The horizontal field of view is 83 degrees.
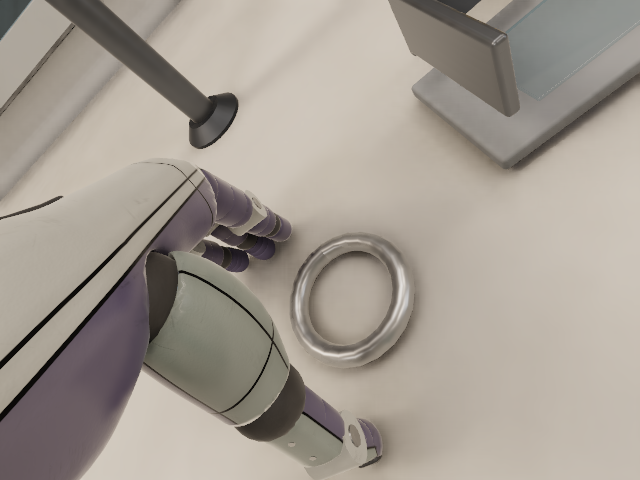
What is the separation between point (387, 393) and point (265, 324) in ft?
0.264

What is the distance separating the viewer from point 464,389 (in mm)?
132

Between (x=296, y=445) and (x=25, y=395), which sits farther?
(x=296, y=445)

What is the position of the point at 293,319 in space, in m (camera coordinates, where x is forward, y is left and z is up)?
(0.176, 0.013, -0.039)

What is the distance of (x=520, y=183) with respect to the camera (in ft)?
0.500

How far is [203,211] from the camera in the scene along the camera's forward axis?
0.109 metres

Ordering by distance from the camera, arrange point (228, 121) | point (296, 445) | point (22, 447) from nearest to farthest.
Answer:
point (22, 447) < point (296, 445) < point (228, 121)

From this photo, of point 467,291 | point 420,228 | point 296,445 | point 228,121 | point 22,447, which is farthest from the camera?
point 228,121

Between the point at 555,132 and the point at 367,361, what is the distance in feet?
0.401

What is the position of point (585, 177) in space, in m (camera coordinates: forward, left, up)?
(0.140, -0.103, 0.024)

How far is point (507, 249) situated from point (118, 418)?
140 mm

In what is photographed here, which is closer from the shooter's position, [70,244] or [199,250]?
[70,244]

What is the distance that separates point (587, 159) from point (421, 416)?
0.120 m

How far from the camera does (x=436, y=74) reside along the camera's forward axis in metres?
0.189

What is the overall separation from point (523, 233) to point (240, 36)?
351mm

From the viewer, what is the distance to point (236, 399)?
0.087 m

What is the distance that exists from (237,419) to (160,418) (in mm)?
153

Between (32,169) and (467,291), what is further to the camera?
(32,169)

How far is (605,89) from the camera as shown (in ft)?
0.460

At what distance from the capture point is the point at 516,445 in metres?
0.118

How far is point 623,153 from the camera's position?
0.446 feet

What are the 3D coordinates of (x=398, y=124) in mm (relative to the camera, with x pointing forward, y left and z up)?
(204, -45, 66)

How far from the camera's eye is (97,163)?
0.453 metres
